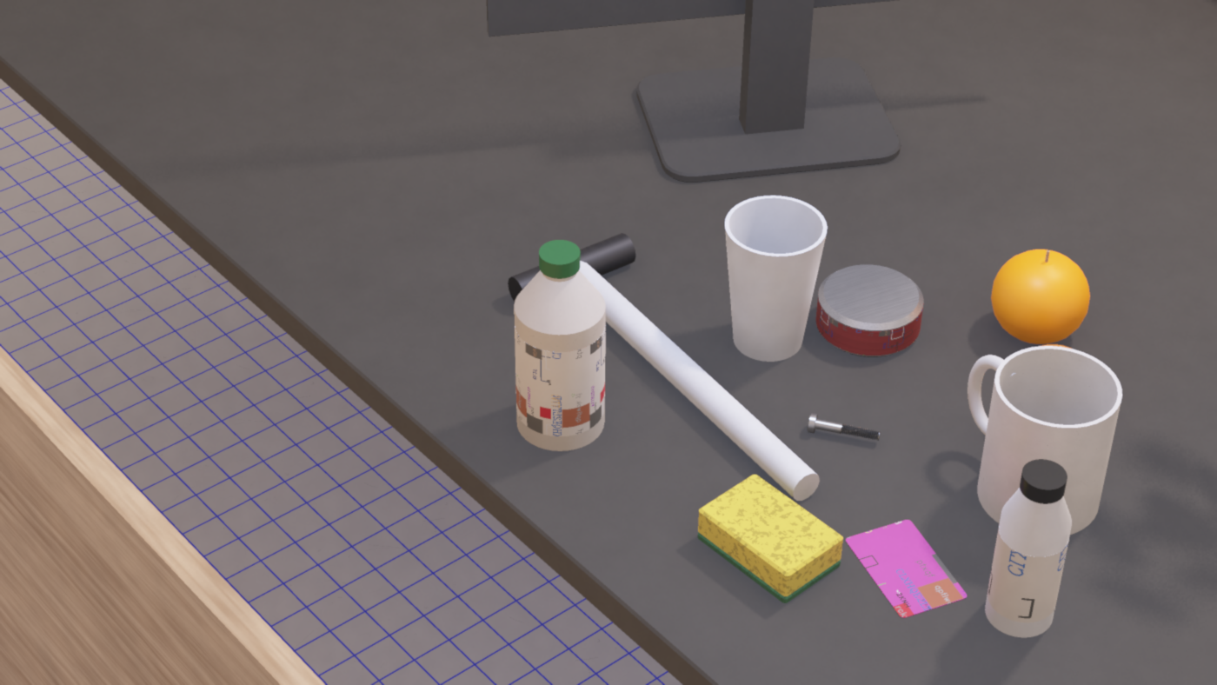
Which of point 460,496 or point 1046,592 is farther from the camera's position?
point 460,496

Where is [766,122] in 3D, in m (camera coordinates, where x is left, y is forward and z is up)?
(-0.143, 1.968, 0.200)

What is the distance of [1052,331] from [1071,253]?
0.506 ft

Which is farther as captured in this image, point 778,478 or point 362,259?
point 362,259

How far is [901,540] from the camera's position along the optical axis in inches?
62.32

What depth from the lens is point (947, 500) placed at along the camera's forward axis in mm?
1617

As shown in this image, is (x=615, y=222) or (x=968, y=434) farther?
(x=615, y=222)

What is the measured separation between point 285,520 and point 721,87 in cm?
78.5

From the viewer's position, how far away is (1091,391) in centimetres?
159.2

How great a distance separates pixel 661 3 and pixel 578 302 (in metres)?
0.419

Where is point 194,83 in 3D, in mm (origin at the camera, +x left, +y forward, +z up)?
(391, 2049, 245)

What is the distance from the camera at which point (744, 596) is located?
5.048 feet

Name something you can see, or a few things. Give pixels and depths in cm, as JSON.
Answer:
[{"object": "mug", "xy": [1051, 399], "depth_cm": 161.6}, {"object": "sponge", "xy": [769, 538], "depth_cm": 154.1}]

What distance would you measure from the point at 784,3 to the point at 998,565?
2.015 feet

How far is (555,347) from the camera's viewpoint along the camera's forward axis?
159.0cm

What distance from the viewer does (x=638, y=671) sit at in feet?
7.559

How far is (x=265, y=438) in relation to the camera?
258.3 cm

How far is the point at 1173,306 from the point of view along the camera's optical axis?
70.86 inches
